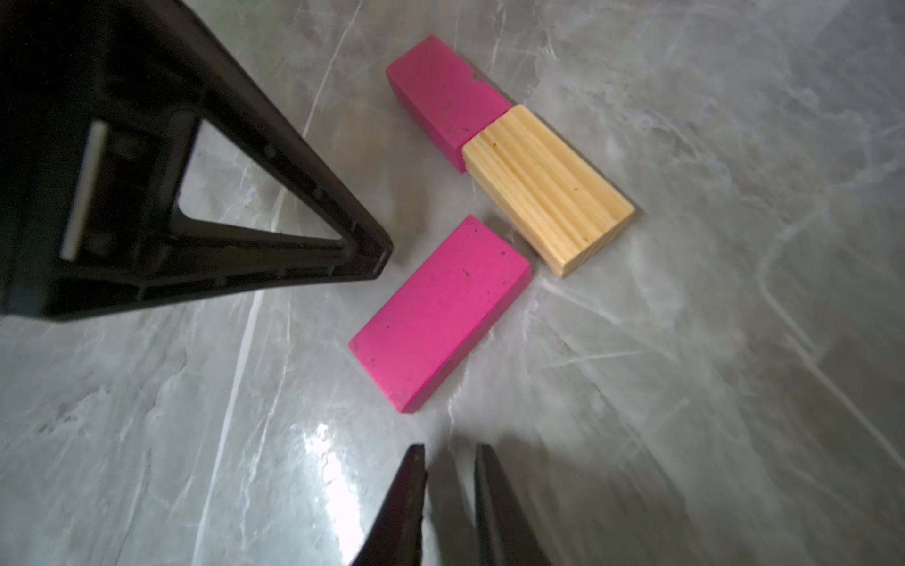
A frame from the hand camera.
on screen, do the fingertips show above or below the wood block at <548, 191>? The fingertips appear below the wood block at <548, 191> in the frame.
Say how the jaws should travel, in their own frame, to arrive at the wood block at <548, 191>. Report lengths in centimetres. You'd move 3 cm to the right, 7 cm up and 5 cm forward.
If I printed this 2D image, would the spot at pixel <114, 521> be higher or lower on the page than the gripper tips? In the 2D image, the spot at pixel <114, 521> appears lower than the gripper tips.
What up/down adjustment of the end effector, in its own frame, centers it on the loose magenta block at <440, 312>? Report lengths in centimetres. You'd move 3 cm up.
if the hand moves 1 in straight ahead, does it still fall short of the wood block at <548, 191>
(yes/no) Yes
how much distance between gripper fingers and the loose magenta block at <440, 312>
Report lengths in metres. 0.04 m from the fingertips.
